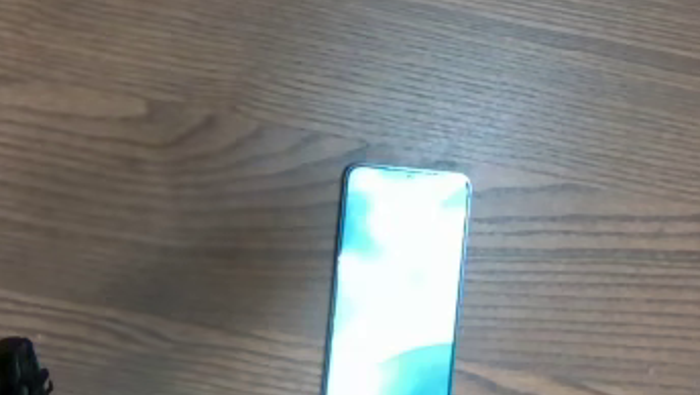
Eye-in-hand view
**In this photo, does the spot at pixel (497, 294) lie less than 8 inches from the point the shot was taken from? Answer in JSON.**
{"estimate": false}

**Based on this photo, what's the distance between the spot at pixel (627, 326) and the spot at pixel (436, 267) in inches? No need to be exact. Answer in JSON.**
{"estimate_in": 5}

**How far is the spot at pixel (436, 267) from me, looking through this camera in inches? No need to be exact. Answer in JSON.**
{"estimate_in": 16}

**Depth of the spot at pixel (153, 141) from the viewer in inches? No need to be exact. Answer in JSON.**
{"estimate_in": 15}

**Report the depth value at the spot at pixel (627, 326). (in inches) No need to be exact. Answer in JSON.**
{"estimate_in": 16}

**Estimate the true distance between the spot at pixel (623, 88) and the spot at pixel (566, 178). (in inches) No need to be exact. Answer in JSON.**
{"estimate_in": 3}

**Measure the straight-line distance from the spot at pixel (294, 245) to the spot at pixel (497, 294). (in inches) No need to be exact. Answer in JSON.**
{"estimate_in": 5}

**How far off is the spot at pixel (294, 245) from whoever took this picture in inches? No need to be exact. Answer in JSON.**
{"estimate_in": 16}

